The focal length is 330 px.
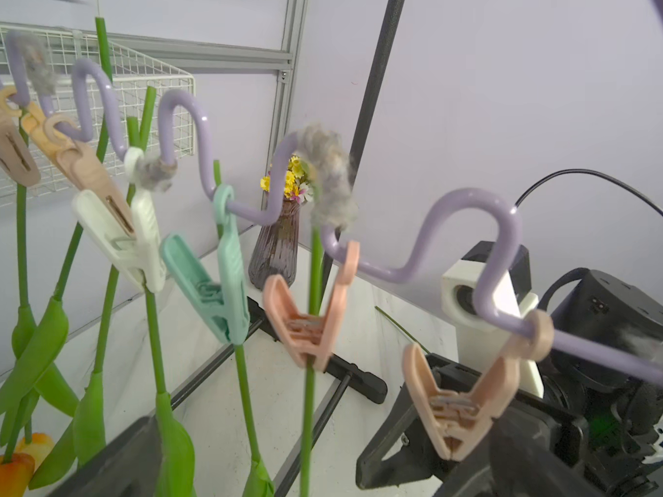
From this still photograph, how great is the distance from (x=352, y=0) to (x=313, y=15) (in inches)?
3.54

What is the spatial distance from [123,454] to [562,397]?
0.263m

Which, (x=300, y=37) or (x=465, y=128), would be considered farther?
(x=300, y=37)

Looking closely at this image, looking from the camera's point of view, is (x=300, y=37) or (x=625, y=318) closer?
(x=625, y=318)

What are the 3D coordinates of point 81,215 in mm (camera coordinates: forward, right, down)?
(145, -111, -14)

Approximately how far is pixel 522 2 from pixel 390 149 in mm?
316

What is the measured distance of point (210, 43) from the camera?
555 millimetres

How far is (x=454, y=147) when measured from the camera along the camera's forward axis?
681 millimetres

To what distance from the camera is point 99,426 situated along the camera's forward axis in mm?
234

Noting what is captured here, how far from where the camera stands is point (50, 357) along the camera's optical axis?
235 mm

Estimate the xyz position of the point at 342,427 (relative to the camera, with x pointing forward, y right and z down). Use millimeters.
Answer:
(504, 16, 257)

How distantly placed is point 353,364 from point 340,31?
0.628 meters

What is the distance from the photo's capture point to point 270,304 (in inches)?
5.04

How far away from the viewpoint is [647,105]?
1.759 feet

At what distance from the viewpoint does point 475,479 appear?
0.503ft

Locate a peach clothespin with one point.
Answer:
(455, 407)

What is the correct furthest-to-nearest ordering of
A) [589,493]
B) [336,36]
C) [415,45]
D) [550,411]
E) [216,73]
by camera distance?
[336,36], [415,45], [216,73], [550,411], [589,493]

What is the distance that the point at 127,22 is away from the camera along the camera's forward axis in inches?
16.89
